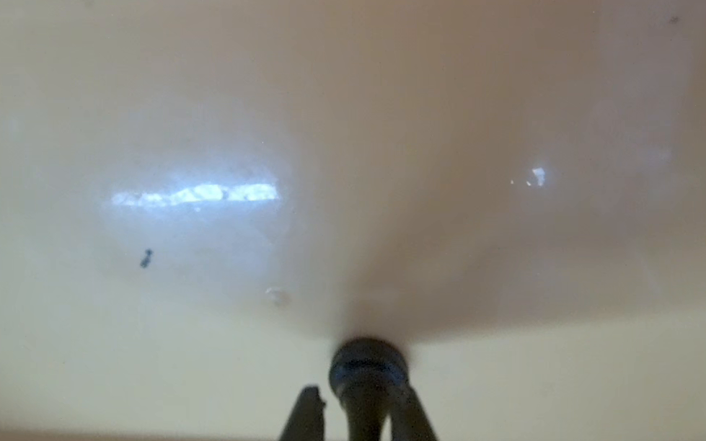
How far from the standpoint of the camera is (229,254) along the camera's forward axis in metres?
0.105

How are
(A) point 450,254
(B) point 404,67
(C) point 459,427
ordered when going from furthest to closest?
(C) point 459,427
(A) point 450,254
(B) point 404,67

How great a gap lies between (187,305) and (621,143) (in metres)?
0.095

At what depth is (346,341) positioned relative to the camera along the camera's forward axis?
11.6 cm

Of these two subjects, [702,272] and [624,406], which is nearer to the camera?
[702,272]

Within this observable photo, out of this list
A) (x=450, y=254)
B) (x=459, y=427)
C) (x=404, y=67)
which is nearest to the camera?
(x=404, y=67)

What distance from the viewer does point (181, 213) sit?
10.0cm

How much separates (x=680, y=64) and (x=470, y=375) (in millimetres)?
75

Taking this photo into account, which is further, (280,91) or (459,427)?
(459,427)

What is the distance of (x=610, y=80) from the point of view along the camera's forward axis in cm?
8.0

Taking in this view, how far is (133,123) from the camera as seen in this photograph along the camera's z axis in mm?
91

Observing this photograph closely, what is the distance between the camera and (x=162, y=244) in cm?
10.5

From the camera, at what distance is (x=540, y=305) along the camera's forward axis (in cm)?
10.6

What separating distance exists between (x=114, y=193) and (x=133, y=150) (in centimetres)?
1.1

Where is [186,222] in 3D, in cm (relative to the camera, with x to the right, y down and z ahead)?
(-3.4, 0.0, 10.1)

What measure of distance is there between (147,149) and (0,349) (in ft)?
0.235

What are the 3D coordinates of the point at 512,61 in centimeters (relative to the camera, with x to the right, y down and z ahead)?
(2.7, -2.5, 7.9)

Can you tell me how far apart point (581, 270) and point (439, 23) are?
56mm

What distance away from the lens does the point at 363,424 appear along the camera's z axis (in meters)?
0.105

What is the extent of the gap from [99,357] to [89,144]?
5.6cm

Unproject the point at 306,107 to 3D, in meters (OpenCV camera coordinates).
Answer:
(-0.009, -0.020, 0.086)

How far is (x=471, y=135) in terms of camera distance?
0.282 feet

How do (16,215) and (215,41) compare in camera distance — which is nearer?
(215,41)
